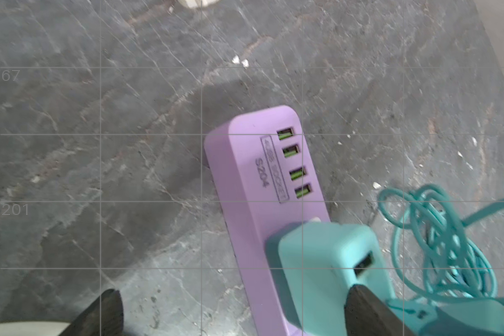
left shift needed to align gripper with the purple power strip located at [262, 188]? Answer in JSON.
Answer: {"value": false}
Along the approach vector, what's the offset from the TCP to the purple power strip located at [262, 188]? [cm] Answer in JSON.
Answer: {"value_cm": 5.9}
